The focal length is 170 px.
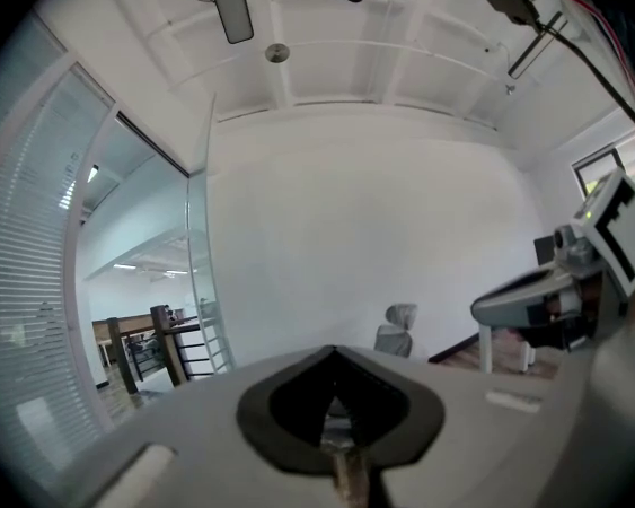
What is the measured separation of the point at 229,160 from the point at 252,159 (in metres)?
0.278

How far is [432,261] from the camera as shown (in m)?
1.321

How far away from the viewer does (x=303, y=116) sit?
70.39 inches

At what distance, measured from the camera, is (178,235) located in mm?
1633

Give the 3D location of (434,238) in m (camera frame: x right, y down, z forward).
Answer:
(1.063, -0.149, 1.353)

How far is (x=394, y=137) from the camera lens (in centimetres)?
170.2

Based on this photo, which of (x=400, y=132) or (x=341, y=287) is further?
(x=400, y=132)

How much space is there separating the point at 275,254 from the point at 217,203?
77.3cm

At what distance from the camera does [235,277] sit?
132.3cm

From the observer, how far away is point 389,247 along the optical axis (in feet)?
4.426

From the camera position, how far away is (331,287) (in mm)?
1307

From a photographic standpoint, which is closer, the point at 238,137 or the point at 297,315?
the point at 297,315

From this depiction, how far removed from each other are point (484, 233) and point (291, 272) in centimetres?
201.7

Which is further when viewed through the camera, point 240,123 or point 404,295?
point 240,123

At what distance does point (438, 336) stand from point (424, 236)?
913 mm

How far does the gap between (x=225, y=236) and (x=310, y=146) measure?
4.147ft

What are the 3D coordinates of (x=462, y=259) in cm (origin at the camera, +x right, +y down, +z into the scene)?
(138.9, 3.5, 131.6)

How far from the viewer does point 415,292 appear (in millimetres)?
1282

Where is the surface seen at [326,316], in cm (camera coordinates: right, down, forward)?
(6.8, 48.8, 126.9)

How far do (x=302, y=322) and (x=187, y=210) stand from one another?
49.87 inches

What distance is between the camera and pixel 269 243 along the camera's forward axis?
54.00 inches
